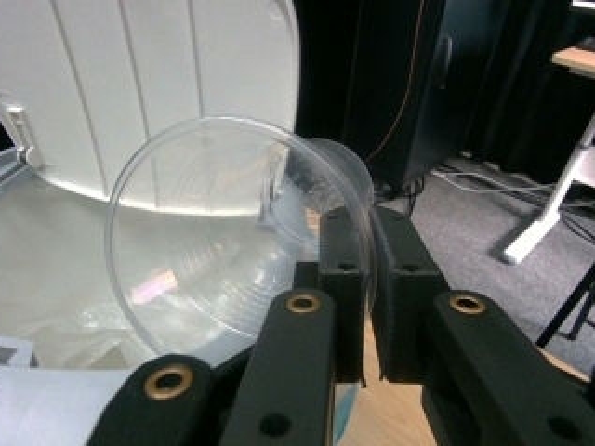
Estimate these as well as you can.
### Depth comparison between the spot at pixel column 581, row 142 and the spot at pixel column 34, row 132: which is farther?
The spot at pixel column 581, row 142.

### distance camera the spot at pixel column 147, row 71
Give it in cm.
Approx. 20.3 centimetres.

### Give me the depth of the spot at pixel column 581, row 341. Give it in cm.
Approx. 118.5 centimetres.

### What's the as-the-crow-flies distance from the spot at pixel column 581, row 142 to the spot at pixel column 581, row 341 in cm?
Approx. 76.0 centimetres.

